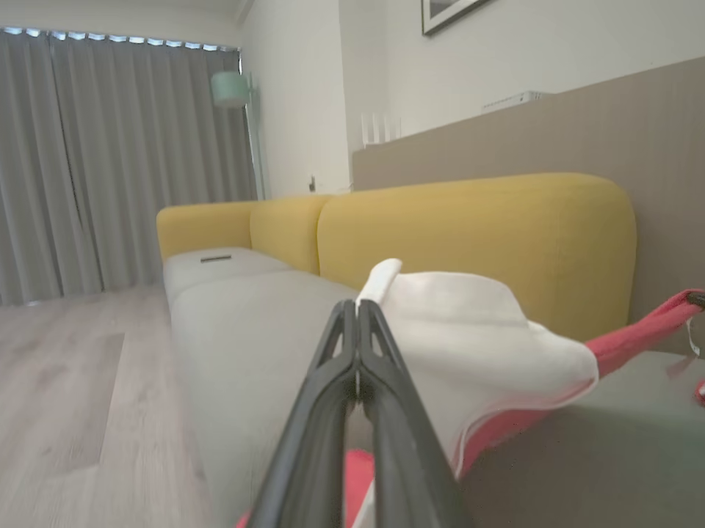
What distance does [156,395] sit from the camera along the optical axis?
4.114 ft

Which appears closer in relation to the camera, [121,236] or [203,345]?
[203,345]

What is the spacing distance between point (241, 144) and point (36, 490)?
3.236 meters

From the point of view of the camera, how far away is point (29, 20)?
264.0 cm

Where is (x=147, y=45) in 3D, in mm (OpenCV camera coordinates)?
(-1754, -1878, 3068)

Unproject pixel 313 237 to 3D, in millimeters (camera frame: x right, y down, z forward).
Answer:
(-177, -120, 1659)

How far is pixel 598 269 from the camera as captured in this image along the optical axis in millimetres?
702

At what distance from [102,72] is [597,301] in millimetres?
3761

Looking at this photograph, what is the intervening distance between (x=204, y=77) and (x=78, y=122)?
1117 millimetres

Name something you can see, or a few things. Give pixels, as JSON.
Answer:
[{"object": "red-and-white cloth garment", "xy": [471, 345]}]

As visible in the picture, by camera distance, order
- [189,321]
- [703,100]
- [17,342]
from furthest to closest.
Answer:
1. [17,342]
2. [189,321]
3. [703,100]

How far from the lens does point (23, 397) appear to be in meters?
1.285

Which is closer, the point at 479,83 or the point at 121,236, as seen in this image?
the point at 479,83

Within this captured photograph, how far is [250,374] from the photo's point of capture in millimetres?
626

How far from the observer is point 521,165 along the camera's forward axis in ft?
3.430

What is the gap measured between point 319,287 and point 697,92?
101.9cm

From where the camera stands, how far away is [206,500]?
771 mm

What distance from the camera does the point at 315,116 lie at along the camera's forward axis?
2.195m
